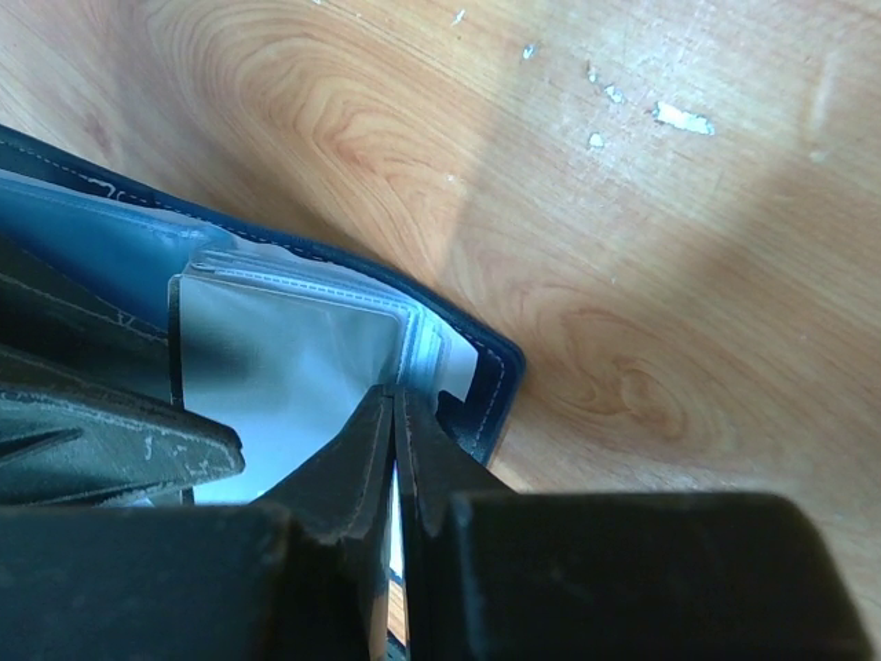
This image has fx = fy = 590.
the credit card at pixel 277,351 fingertip range (centimetres) = 2.8
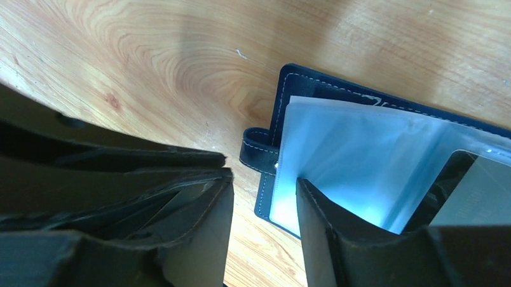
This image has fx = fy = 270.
the credit card at pixel 489,190 fingertip range (centimetres) = 10.2
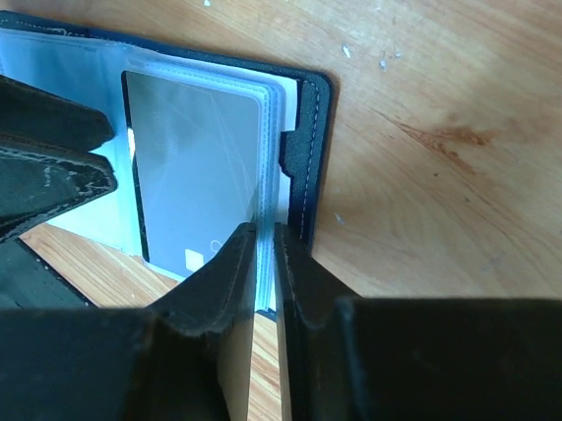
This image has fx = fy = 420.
the navy cover at pixel 311,146 fingertip range (centimetres) = 4.0
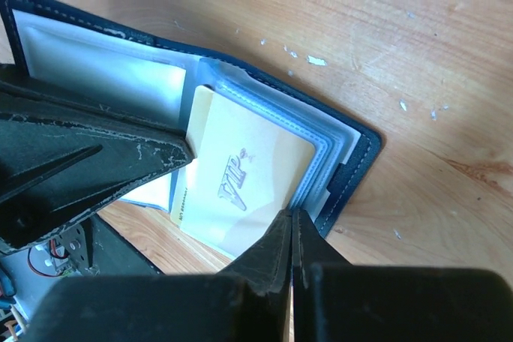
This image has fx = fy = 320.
the open navy card holder at pixel 353,160 fingertip range (centimetres) = 4.4
